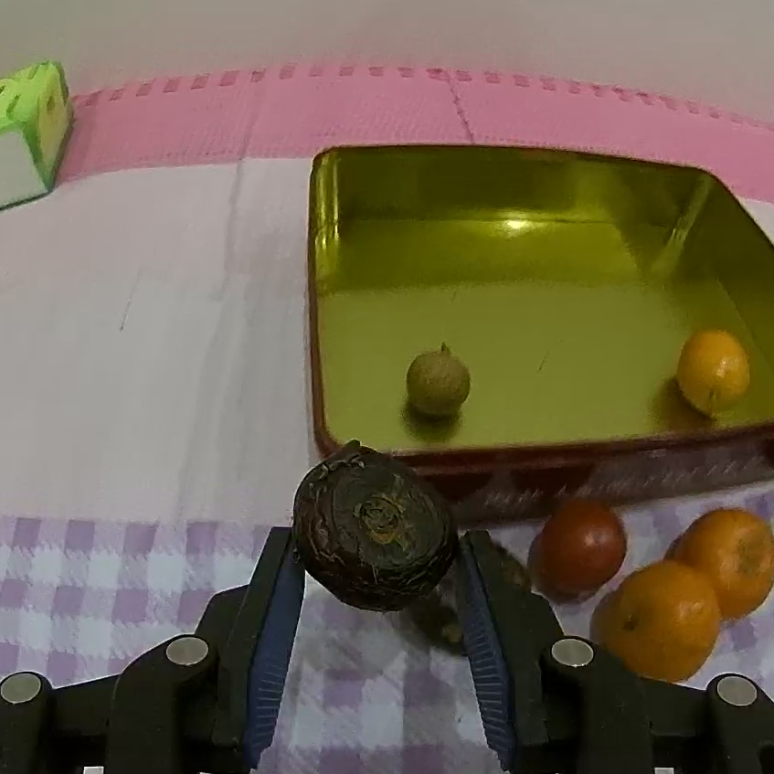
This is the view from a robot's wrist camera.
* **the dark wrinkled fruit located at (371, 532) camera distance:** 11.0 cm
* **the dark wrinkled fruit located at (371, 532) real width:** 3.5 cm
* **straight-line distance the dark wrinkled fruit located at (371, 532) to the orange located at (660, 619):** 10.3 cm
